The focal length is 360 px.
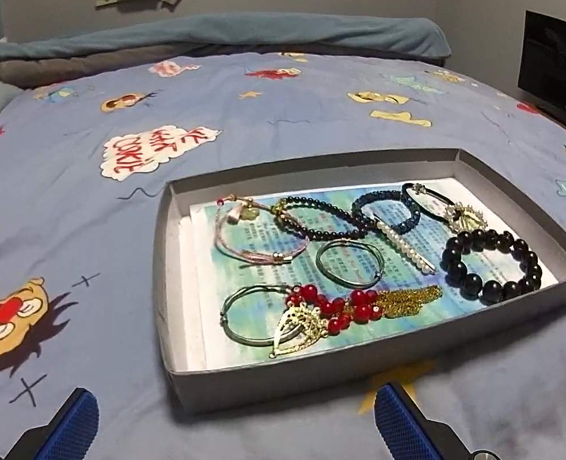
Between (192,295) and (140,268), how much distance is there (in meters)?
0.049

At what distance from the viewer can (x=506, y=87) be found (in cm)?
155.7

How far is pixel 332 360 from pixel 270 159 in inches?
10.73

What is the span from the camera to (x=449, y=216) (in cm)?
28.6

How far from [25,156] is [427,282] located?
0.535m

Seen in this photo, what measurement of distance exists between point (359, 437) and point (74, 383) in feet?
0.488

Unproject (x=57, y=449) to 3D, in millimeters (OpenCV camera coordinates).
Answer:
(-58, 55, 65)

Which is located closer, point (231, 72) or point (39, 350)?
point (39, 350)

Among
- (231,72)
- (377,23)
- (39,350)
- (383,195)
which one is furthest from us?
(377,23)

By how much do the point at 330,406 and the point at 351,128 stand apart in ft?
1.281

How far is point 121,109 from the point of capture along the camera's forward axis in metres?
0.583

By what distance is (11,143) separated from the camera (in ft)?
1.538

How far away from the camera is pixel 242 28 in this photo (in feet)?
3.502

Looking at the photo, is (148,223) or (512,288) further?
(148,223)

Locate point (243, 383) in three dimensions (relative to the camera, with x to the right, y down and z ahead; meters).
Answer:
(-0.016, 0.065, 0.140)

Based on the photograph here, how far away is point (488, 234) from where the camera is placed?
0.831 feet

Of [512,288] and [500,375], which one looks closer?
[500,375]

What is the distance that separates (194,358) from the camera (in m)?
0.173

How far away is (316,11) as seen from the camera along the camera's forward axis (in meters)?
2.049

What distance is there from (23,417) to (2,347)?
6.4 centimetres

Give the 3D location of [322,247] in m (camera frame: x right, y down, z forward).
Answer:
(0.027, 0.012, 0.249)

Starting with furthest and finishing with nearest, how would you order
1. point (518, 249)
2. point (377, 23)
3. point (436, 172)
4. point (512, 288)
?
point (377, 23)
point (436, 172)
point (518, 249)
point (512, 288)

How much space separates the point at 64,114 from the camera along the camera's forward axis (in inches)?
23.06
